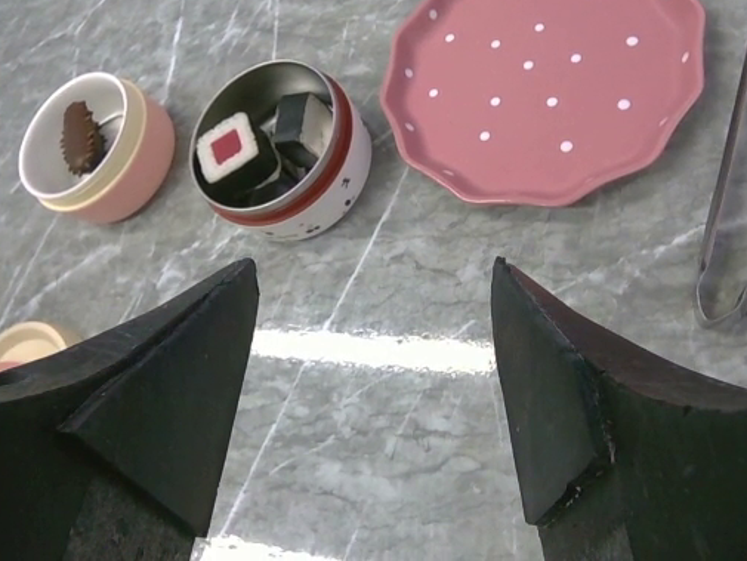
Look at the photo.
Question: Check whether the pink plate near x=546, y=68 sits less than 40cm away from the jaw tips.
Answer: yes

